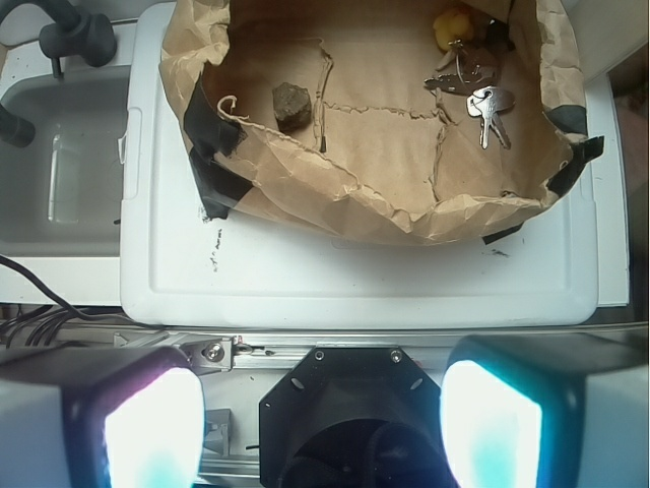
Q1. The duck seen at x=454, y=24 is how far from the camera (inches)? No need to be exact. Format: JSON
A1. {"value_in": 10}

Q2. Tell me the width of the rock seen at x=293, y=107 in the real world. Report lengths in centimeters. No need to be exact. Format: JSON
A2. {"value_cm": 3}

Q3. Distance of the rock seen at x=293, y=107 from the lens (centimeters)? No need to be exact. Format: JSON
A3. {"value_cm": 26}

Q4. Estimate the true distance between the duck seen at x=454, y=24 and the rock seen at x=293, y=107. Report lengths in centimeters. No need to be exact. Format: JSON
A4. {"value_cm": 15}

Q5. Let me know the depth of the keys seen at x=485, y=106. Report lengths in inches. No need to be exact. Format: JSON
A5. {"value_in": 11}

